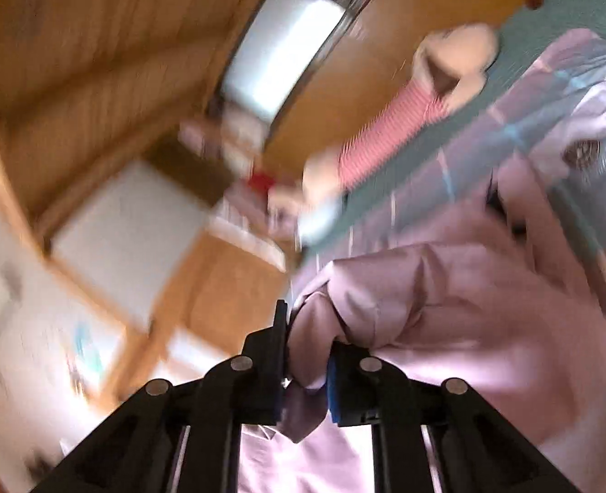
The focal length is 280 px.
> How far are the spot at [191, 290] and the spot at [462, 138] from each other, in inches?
41.9
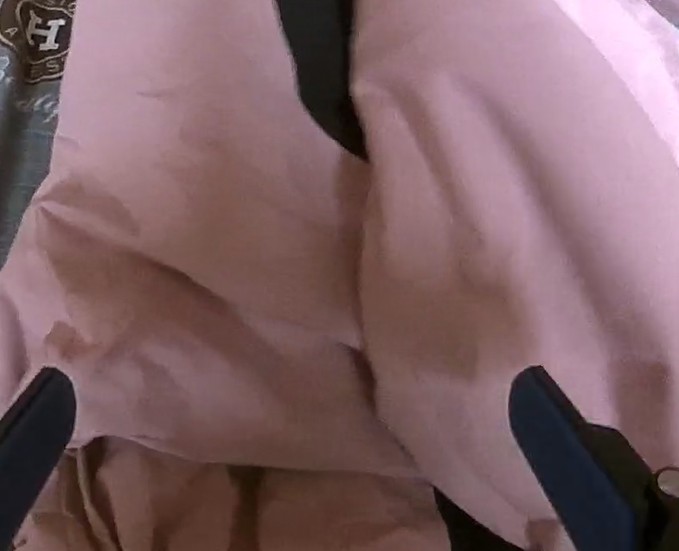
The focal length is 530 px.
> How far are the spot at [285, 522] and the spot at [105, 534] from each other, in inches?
2.2
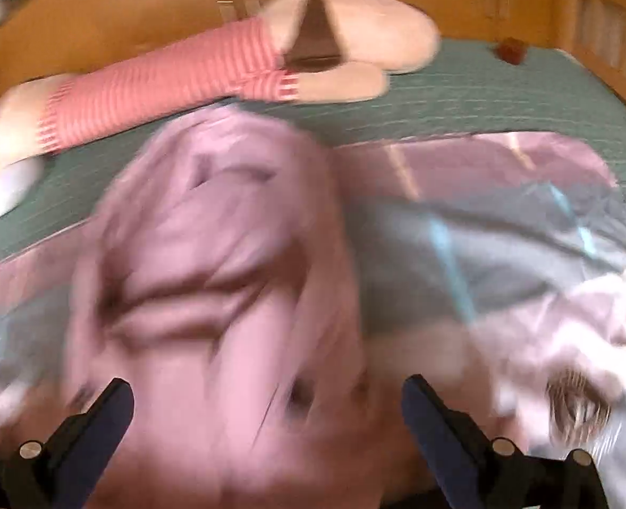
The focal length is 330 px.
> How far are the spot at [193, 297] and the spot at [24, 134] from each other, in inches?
26.1
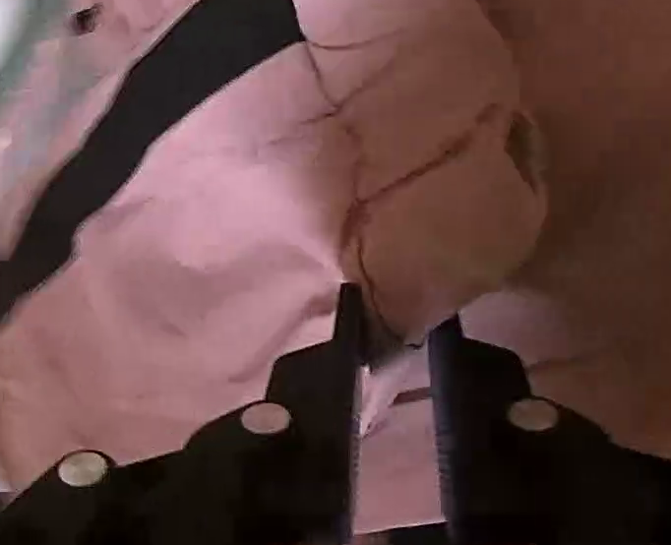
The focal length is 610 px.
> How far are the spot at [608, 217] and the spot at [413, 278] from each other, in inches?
2.2
